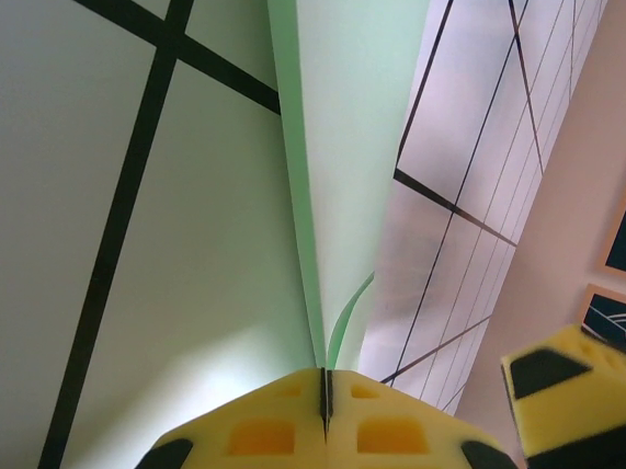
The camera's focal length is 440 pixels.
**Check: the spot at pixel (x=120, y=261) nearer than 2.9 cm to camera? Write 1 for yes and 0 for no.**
0

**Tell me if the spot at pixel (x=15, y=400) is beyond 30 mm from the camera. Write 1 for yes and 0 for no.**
1

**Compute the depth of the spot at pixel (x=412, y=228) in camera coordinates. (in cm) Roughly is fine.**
19 cm, roughly.

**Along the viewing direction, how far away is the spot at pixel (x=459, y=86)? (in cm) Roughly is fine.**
That's 18 cm.

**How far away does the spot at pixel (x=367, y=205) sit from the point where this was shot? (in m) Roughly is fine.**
Roughly 0.14 m from the viewpoint.

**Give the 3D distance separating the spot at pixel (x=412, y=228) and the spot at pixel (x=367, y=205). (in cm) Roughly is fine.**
I'd say 6 cm.

